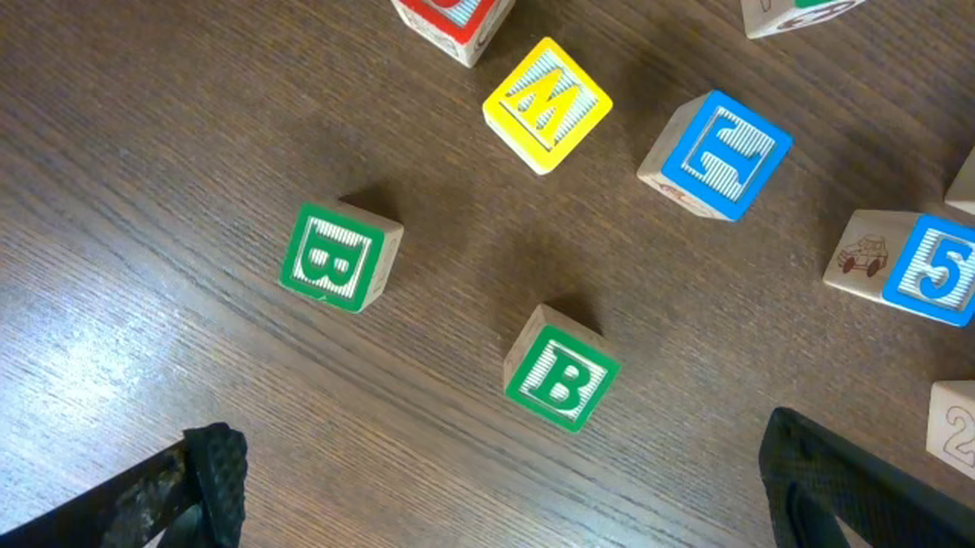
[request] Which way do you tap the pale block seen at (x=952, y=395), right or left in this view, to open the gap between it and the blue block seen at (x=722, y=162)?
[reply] right
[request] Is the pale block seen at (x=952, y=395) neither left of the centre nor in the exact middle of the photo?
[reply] yes
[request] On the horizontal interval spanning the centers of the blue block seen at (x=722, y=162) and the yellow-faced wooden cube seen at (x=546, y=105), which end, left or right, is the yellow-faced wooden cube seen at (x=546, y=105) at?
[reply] left
